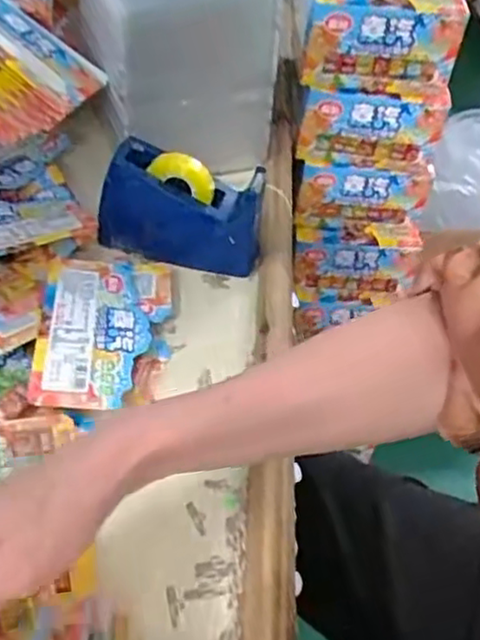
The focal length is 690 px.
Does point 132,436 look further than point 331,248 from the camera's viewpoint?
No

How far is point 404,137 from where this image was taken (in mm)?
741

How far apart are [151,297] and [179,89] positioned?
206 mm

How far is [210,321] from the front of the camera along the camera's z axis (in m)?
0.548

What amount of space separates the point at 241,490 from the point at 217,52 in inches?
14.74

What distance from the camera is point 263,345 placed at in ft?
1.718

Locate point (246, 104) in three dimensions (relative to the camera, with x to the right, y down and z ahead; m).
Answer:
(0.006, -0.206, 0.646)

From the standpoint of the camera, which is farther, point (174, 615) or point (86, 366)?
point (86, 366)

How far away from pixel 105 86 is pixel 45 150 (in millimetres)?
91

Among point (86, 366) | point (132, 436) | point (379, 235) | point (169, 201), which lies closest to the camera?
point (132, 436)

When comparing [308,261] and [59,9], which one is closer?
[59,9]

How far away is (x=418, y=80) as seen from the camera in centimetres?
69.5

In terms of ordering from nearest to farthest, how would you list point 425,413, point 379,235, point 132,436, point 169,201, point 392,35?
1. point 132,436
2. point 425,413
3. point 169,201
4. point 392,35
5. point 379,235

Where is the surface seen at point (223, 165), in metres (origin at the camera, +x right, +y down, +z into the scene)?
(-0.017, -0.156, 0.689)

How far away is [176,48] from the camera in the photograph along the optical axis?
1.889 feet

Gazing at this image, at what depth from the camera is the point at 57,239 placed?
559 millimetres

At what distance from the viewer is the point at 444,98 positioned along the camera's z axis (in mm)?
718

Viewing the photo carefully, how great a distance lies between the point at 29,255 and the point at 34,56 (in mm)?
173

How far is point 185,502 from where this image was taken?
1.417ft

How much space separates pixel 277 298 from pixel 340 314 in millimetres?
344

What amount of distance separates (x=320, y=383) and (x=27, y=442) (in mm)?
191

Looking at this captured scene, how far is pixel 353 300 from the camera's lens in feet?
2.861

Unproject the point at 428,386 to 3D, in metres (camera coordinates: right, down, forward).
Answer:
(0.101, 0.036, 0.373)
